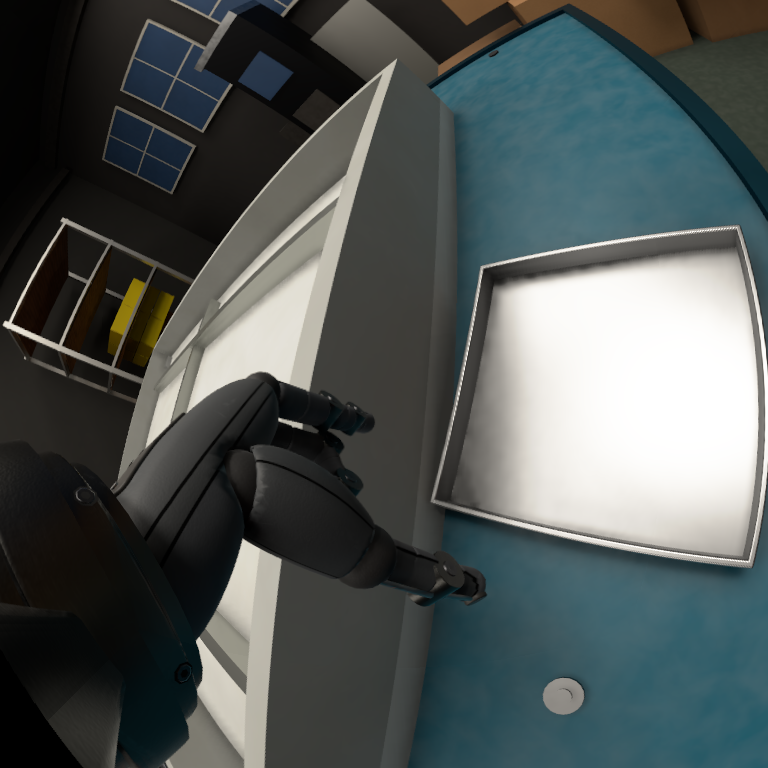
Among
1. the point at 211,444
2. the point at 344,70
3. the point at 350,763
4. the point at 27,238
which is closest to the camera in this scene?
the point at 211,444

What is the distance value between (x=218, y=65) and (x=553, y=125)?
10.402 ft

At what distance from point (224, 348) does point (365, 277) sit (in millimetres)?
822

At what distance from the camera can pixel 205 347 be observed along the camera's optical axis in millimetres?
1231

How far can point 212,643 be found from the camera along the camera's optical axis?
1.342ft

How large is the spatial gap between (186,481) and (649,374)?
0.31 m

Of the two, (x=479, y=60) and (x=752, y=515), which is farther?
(x=479, y=60)

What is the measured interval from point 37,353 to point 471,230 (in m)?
5.46

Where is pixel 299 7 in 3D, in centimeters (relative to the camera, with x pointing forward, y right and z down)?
(196.4, -77.8, -346.7)

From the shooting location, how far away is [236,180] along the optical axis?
4128 mm

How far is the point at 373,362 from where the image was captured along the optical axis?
0.31 metres

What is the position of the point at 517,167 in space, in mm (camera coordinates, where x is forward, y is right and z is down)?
(429, 191, -309)

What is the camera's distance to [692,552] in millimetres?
156

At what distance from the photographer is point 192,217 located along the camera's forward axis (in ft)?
15.73

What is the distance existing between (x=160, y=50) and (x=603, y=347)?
15.489ft

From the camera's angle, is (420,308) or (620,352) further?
(420,308)

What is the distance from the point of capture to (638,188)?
0.924ft

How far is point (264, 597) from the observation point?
21.7 centimetres

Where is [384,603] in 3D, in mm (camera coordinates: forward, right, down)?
(268, 0, 186)

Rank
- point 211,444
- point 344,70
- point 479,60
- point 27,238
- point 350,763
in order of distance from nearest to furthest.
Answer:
point 211,444 → point 350,763 → point 479,60 → point 344,70 → point 27,238

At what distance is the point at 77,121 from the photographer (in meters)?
2.72

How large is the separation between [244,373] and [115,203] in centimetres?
594.8

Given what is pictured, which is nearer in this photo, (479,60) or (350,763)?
(350,763)
